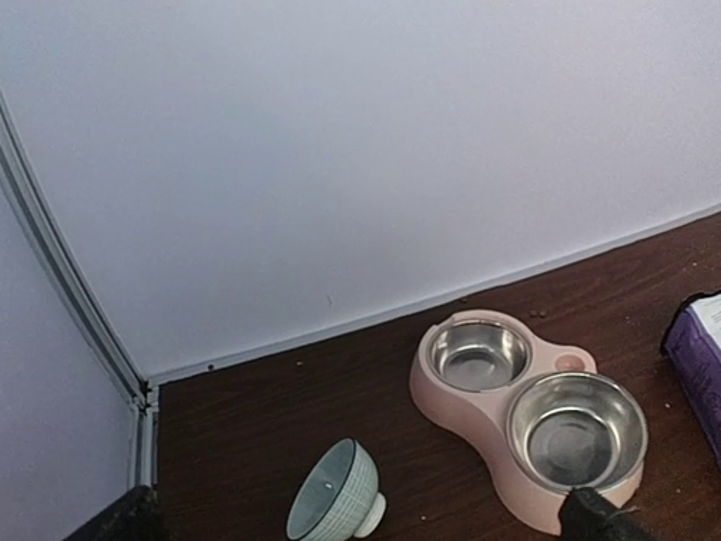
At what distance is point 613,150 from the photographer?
65.3 cm

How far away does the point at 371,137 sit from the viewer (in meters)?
0.552

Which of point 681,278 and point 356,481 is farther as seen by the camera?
point 681,278

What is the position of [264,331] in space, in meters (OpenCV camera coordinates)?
(-0.134, 0.084, 0.657)

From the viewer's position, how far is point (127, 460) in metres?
0.541

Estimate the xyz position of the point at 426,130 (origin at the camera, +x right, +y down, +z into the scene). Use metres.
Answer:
(0.081, -0.171, 0.565)

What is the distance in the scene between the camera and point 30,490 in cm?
32.8

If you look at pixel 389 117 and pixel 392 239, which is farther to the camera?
pixel 392 239

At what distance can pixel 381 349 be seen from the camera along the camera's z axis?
24.45 inches

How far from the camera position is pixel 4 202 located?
1.388ft

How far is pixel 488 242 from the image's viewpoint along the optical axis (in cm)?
67.8

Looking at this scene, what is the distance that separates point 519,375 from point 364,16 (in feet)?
1.400

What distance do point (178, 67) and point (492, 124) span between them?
385mm

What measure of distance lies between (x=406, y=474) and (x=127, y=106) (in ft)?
1.612

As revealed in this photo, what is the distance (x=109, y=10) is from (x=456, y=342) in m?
0.540

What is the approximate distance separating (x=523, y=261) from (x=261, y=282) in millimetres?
395

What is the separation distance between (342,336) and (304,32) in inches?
15.52

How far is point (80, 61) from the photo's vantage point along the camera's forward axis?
1.361ft

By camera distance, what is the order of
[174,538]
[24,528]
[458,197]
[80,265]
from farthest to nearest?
[458,197]
[80,265]
[174,538]
[24,528]

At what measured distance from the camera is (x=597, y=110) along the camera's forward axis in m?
0.609

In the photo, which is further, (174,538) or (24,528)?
(174,538)

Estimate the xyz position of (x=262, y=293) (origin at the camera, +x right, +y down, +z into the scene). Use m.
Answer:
(-0.129, 0.031, 0.626)

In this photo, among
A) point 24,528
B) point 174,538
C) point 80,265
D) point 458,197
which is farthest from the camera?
point 458,197
